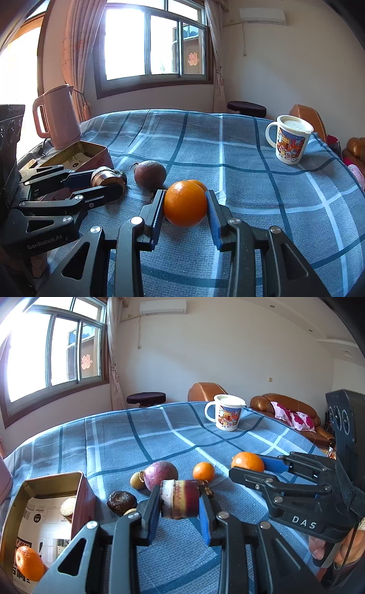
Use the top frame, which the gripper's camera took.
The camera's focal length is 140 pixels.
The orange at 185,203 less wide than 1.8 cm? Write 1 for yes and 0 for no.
0
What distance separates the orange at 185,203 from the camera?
~3.8 in
